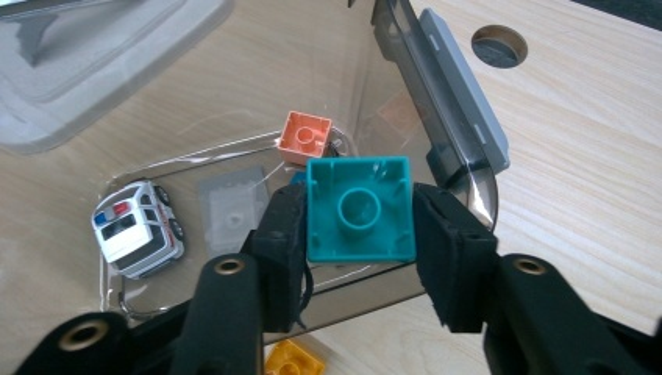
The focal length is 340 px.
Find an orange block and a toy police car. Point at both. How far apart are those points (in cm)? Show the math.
Orange block: at (306, 130), depth ≈ 24.2 cm
Toy police car: at (139, 232), depth ≈ 20.2 cm
Gap across the image ≈ 11.9 cm
Depth gap = 24.2 − 20.2 = 4.0 cm
Total distance = √(gap across the image² + depth gap²) = √(11.9² + 4.0²) = 12.6 cm
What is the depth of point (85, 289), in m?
0.232
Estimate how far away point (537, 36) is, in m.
0.304
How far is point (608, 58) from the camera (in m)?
0.295
